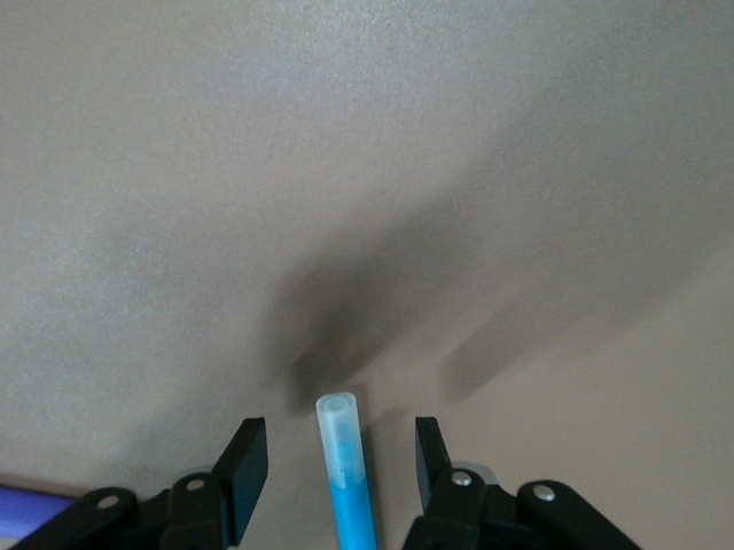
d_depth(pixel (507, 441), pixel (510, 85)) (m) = 0.042
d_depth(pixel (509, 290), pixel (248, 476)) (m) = 0.031
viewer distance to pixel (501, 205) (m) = 0.156
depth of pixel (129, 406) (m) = 0.169
